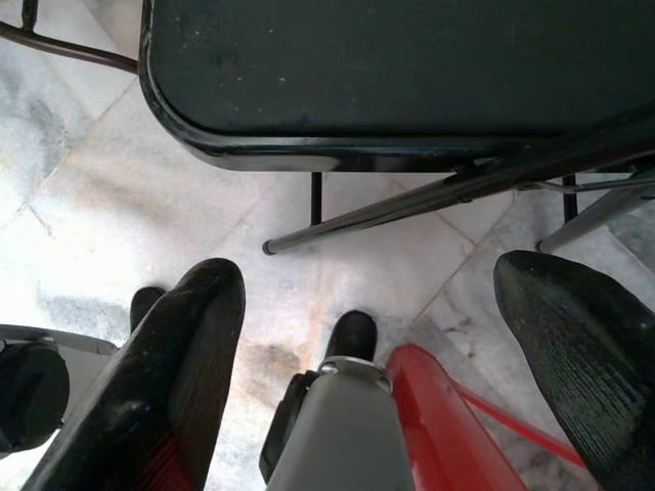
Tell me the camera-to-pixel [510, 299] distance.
9.7cm.
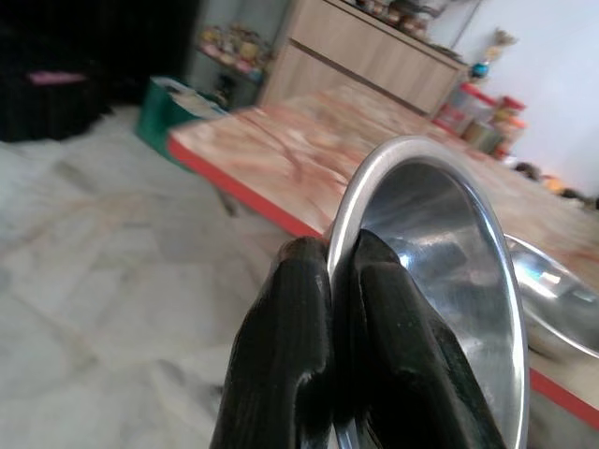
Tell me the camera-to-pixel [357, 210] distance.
9.1cm.
